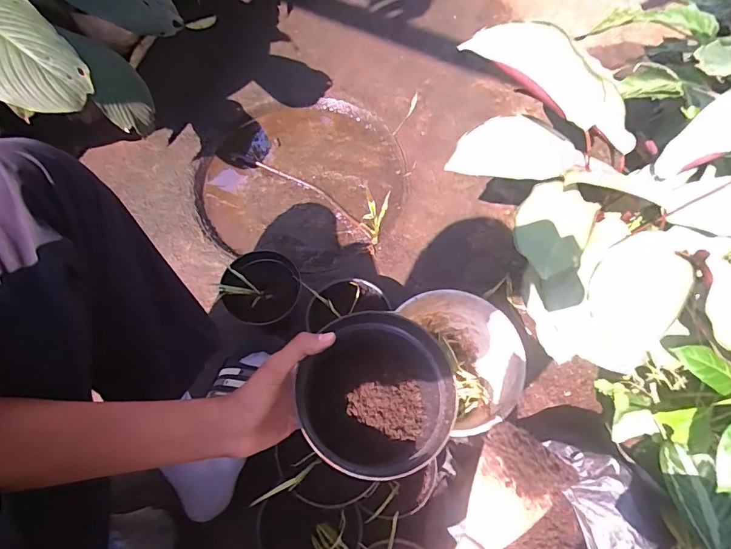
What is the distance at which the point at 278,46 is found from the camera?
1.117 m

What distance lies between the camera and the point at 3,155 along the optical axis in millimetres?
368

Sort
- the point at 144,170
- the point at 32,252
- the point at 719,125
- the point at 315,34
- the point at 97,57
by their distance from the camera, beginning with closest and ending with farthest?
the point at 32,252, the point at 719,125, the point at 97,57, the point at 144,170, the point at 315,34

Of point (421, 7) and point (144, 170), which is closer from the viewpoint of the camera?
point (144, 170)

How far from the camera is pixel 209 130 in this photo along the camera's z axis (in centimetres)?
102.7

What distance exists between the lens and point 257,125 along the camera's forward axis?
3.405ft

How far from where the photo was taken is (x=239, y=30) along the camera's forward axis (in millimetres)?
1175

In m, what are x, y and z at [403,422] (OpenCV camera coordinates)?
(0.039, 0.152, 0.457)

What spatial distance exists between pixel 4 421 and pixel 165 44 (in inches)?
42.19

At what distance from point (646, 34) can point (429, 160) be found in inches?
27.55

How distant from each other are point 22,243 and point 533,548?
0.736 m

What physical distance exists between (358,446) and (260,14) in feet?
3.729

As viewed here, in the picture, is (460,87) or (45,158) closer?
(45,158)

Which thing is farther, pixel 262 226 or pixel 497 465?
pixel 262 226

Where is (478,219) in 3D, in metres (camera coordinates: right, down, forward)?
(0.231, -0.112, 0.908)

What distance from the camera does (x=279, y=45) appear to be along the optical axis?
111.6cm

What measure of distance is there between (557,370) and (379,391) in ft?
1.478

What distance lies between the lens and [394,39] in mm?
1133

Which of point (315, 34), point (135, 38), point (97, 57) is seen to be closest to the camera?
point (97, 57)

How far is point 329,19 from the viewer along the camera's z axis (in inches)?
46.50

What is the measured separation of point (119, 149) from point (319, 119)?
1.410ft

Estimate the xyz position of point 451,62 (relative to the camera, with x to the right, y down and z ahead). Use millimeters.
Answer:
(215, -527, 1110)

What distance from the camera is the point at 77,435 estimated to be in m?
0.369
